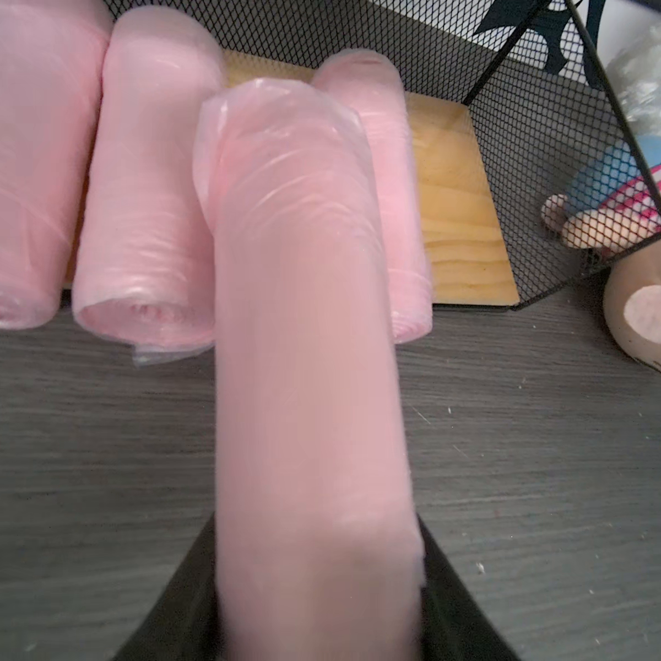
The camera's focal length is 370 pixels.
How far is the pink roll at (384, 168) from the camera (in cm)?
17.2
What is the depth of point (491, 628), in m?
0.061
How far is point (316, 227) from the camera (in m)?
0.082
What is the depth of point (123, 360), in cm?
16.2
